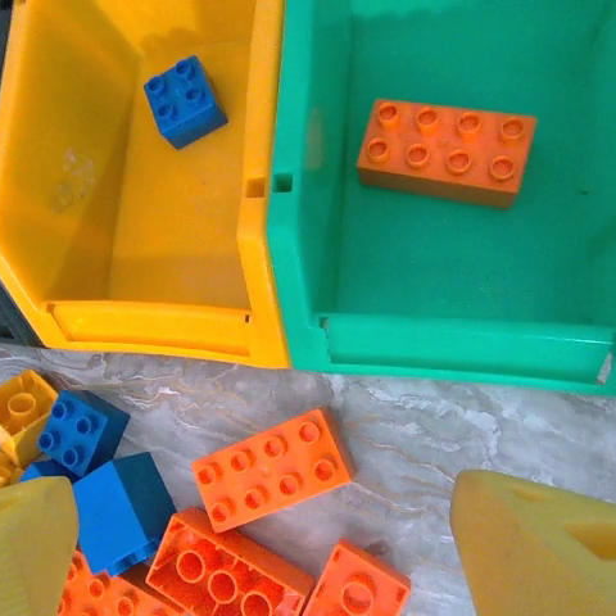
- fingertips to the small square blue brick at 84,430 along approach axis: 120 mm
- lateral correction for the small square blue brick at 84,430: left
- end effector tip to the yellow bin at 123,240 distance: 199 mm
- the green bin at 540,294 distance from lens: 198 mm
- lateral move to align with the green bin at 540,294: 112 mm to the right
